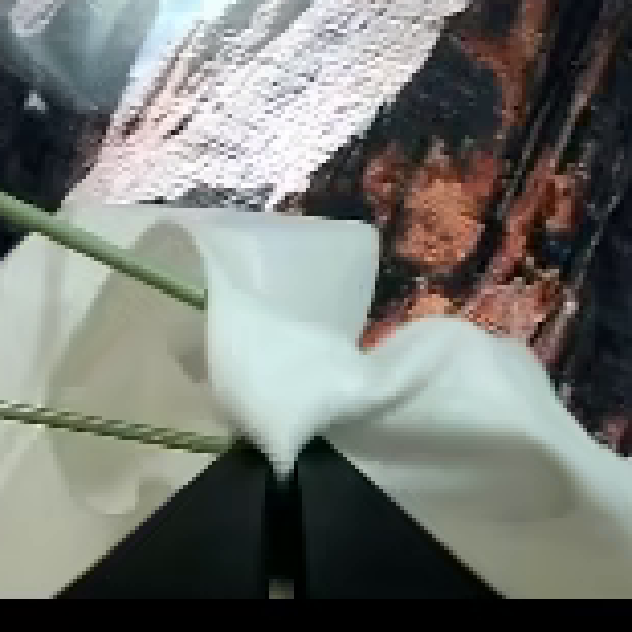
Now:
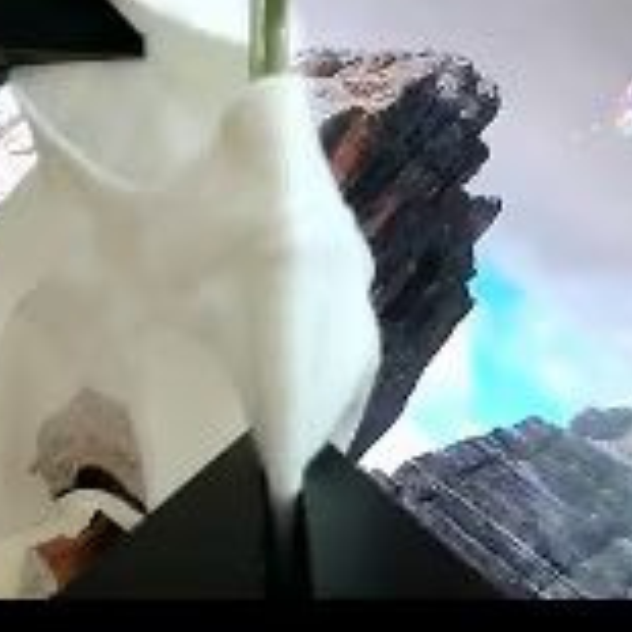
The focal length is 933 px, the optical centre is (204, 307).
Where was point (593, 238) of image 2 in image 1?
out of view
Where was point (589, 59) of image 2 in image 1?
out of view
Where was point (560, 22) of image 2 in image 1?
out of view
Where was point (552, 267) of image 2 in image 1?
out of view
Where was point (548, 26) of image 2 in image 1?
out of view
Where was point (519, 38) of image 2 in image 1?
out of view
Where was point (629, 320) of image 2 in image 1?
out of view
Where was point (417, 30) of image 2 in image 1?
out of view
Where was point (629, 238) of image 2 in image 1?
out of view
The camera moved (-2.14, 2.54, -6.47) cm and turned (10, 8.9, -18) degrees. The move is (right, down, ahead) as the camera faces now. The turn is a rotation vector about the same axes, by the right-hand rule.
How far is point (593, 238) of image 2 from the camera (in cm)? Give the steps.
Match in image 1: out of view, so can't triangulate
Depth ≈ 49.8 cm
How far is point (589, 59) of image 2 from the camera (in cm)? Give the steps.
Match in image 1: out of view, so can't triangulate
Depth ≈ 52.9 cm
